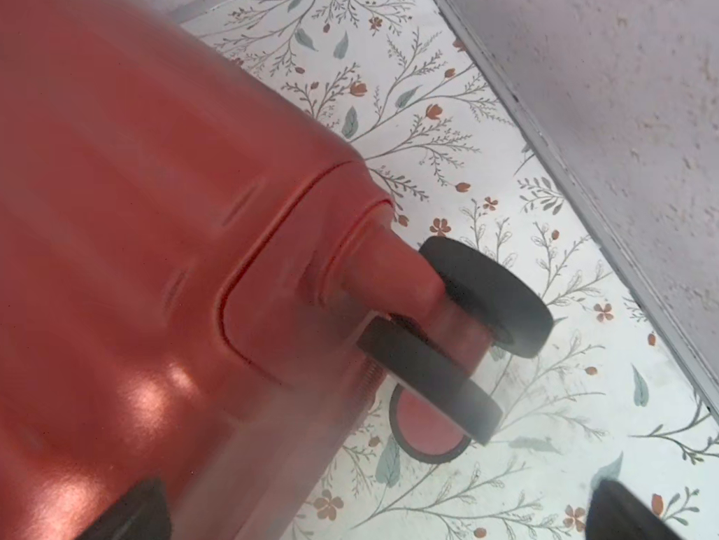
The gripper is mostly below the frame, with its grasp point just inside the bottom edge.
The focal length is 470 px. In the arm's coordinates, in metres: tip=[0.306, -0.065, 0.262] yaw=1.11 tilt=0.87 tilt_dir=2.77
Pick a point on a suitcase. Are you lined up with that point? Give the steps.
Suitcase: pixel (74, 371)
Going straight down, the gripper lands at: (417, 473)
Offset right in the image ≈ -0.093 m
Offset up in the image ≈ 0.030 m
Image right, in the arm's axes = (cos(yaw), sin(yaw)) = (cos(1.11), sin(1.11)) = (0.445, 0.896)
Image up, in the arm's axes = (-sin(yaw), cos(yaw)) = (-0.896, 0.445)
Move = offset right × image right + offset up × image up = -0.093 × (0.445, 0.896) + 0.030 × (-0.896, 0.445) = (-0.068, -0.070) m
Target = tip + move = (0.306, -0.065) + (-0.068, -0.070) = (0.238, -0.135) m
Length of the move = √((-0.068)² + (-0.070)²) = 0.098 m
Lined up (within 0.02 m)? 0.098 ≥ 0.02, so no
